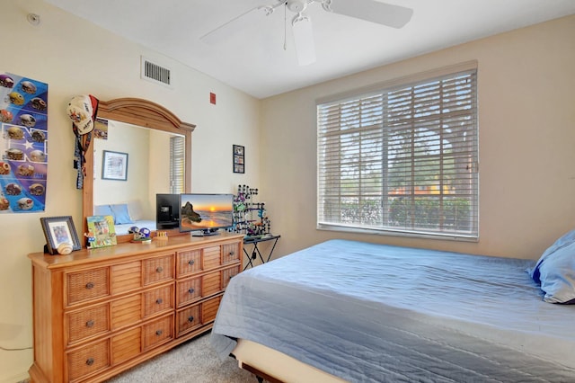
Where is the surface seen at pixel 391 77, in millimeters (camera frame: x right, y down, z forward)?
(1106, -1212, 2744)

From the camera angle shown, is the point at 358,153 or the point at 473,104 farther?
the point at 358,153

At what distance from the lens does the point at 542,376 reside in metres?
0.89

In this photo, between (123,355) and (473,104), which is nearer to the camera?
(123,355)

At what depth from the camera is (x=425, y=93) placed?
2.59m

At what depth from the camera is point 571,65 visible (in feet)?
6.59

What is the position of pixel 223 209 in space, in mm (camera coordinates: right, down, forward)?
(-711, 204, 2850)

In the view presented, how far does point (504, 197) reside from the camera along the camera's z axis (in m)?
2.24

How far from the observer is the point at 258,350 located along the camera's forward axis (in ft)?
5.23

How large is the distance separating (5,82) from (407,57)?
329cm

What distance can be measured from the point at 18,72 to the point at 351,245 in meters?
2.96

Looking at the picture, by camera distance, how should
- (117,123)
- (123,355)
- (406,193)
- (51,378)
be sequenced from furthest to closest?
1. (406,193)
2. (117,123)
3. (123,355)
4. (51,378)

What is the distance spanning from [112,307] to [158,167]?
130 cm

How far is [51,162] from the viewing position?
74.6 inches

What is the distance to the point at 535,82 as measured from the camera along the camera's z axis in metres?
2.12

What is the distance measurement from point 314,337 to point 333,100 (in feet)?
8.57

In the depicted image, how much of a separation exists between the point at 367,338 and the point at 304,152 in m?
2.49

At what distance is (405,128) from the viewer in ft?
8.80

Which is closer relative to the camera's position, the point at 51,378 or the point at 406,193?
the point at 51,378

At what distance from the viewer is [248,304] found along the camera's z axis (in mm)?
1620

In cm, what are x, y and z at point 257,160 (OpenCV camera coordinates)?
(-44, -45, 376)

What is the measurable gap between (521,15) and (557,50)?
16.3 inches

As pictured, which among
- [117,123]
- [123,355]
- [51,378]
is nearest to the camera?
[51,378]
